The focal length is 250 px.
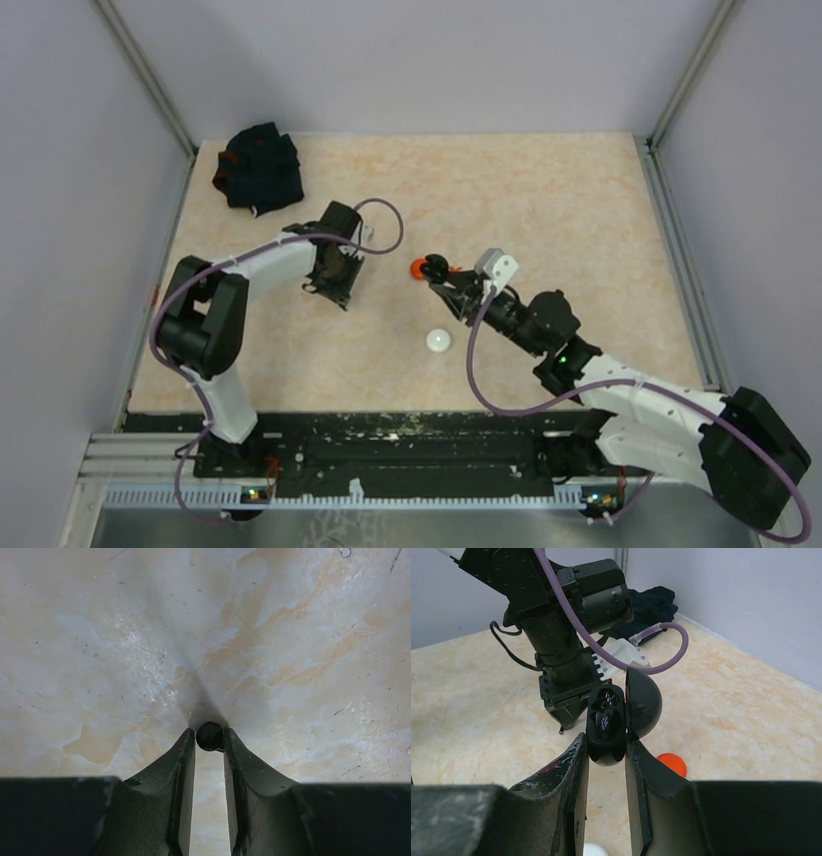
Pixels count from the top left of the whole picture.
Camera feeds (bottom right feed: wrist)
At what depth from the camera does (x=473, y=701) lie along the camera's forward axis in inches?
18.20

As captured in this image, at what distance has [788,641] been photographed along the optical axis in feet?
1.77

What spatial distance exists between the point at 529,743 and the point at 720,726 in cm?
32.7

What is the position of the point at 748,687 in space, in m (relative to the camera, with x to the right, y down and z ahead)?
(0.278, -0.036, 0.527)

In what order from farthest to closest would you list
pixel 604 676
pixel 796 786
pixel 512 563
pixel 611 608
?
pixel 604 676, pixel 611 608, pixel 512 563, pixel 796 786

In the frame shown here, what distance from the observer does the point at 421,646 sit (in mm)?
622

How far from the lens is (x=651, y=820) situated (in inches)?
2.51

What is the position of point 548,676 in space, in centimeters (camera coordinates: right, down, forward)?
(-9.5, -3.9, 35.3)

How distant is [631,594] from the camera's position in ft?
2.30

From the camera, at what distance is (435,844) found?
0.03 meters

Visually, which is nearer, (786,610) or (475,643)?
(786,610)

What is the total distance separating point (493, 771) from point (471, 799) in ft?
1.24

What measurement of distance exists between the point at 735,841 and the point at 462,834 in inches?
1.28

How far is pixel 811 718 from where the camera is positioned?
46.7 centimetres

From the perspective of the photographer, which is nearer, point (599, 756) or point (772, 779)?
point (599, 756)

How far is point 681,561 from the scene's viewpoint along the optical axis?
2.203 ft

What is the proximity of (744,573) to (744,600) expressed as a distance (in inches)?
2.27
